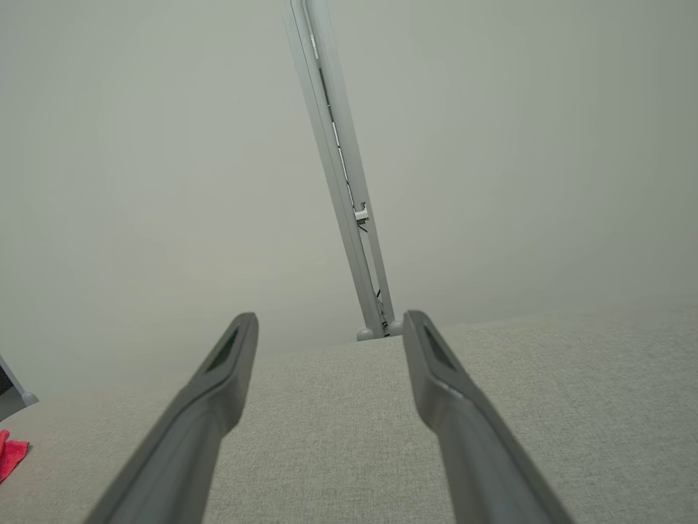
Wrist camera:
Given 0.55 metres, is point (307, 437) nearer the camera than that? yes
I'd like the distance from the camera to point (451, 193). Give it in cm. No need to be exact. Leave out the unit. 65
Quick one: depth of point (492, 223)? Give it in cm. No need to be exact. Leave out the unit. 66
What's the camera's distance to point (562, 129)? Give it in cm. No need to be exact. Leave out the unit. 60
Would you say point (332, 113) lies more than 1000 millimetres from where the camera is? no
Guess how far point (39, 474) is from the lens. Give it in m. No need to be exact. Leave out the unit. 0.35
